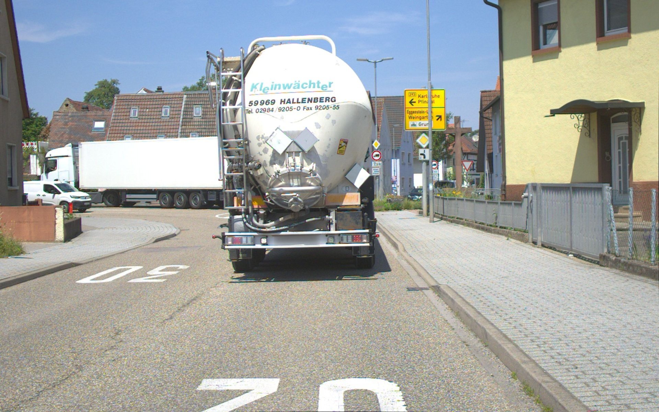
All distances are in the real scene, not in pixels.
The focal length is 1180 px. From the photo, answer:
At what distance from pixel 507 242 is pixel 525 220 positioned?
1.32 m

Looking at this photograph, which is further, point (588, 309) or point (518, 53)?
point (518, 53)

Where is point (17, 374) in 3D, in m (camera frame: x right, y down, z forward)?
(-2.52, 1.39, 9.58)

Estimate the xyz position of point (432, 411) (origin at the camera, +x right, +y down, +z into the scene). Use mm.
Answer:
(702, 1384, 7818)

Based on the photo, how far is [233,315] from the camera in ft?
45.6

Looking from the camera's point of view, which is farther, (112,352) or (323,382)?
(112,352)

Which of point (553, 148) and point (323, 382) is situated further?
point (553, 148)

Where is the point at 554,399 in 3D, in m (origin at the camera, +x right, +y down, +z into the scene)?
(1.51, 1.30, 7.79)

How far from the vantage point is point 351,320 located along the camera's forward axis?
43.3 feet

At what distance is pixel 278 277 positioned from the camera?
19490 mm

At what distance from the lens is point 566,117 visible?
3194cm

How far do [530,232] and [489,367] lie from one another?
16.7 metres

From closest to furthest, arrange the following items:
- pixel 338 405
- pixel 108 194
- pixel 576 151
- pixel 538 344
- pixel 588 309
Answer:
pixel 338 405 < pixel 538 344 < pixel 588 309 < pixel 576 151 < pixel 108 194

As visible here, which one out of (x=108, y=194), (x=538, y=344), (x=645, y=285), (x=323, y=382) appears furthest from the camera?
(x=108, y=194)

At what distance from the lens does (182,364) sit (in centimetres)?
998

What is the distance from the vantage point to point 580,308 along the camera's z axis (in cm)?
1262

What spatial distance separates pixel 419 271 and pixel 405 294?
3.73 m

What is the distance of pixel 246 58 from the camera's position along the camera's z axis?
1835 centimetres

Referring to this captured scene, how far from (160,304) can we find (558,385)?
832 centimetres

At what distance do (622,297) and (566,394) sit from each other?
238 inches

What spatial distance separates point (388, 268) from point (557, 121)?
511 inches

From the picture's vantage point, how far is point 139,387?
8.86 metres

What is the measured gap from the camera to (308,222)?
18.1 meters
